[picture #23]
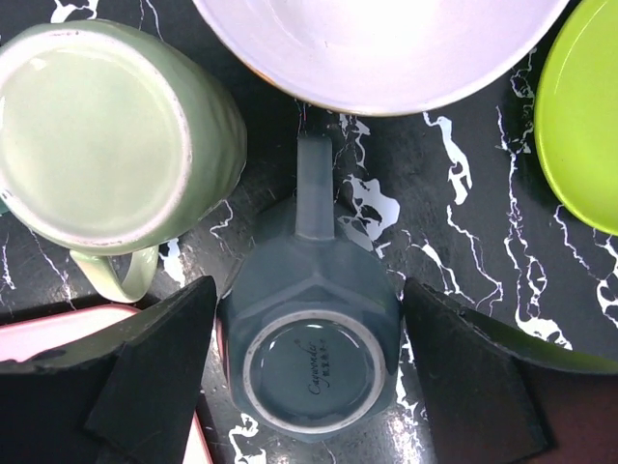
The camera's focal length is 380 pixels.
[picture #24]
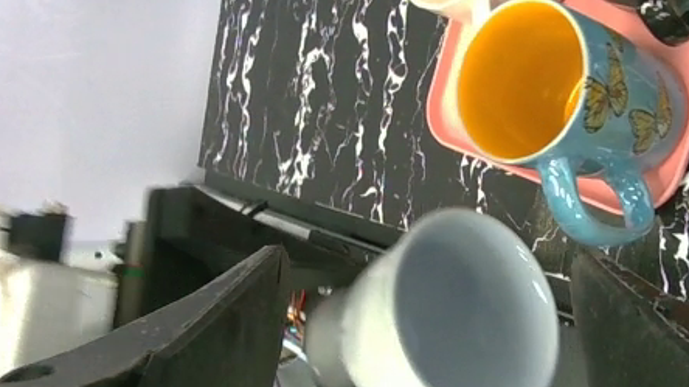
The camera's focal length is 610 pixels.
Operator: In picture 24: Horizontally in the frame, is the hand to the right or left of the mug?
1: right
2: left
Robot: 2
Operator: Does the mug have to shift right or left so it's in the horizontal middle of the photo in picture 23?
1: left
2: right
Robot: 2
